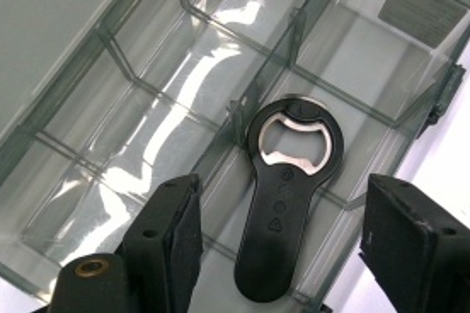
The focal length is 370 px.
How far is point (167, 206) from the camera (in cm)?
8.8
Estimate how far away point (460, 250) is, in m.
0.076
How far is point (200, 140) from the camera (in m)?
0.182
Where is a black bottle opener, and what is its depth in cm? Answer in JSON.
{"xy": [288, 177], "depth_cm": 16.9}
